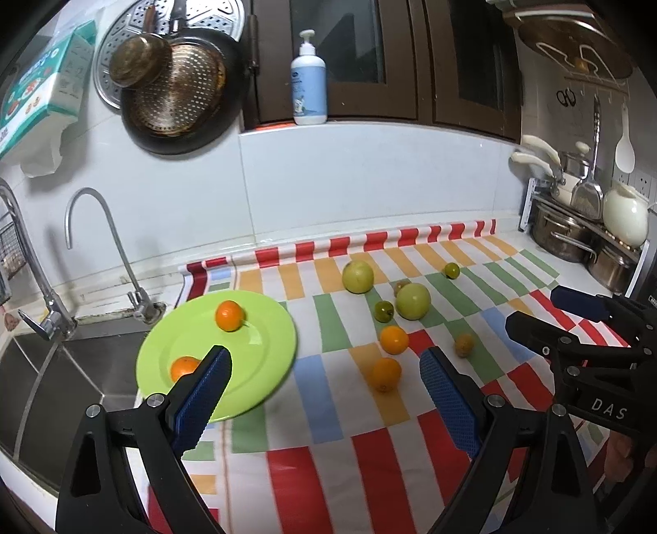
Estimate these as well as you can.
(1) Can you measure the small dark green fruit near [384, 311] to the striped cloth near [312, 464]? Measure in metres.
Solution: about 0.205 m
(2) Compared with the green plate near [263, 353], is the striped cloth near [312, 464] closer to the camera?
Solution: yes
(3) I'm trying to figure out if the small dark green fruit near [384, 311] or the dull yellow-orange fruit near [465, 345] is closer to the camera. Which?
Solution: the dull yellow-orange fruit
